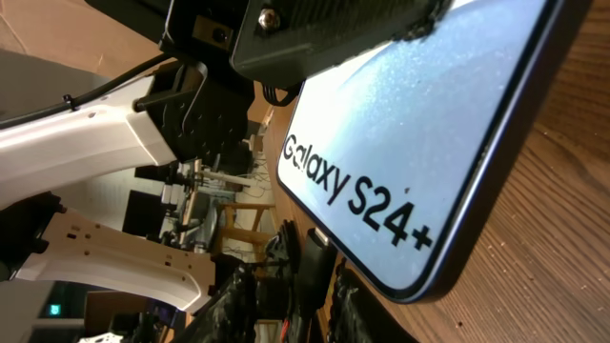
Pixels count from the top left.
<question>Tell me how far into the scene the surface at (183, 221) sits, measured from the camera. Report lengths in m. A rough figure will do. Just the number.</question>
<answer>2.13</answer>
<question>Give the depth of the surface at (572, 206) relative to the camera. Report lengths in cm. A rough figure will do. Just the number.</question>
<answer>20</answer>
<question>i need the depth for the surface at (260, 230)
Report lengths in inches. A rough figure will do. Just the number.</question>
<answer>87</answer>
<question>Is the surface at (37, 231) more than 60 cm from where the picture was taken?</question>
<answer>no</answer>
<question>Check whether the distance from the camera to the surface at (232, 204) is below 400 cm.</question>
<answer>yes</answer>
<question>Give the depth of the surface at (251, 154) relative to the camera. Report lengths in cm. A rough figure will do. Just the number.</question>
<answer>322</answer>
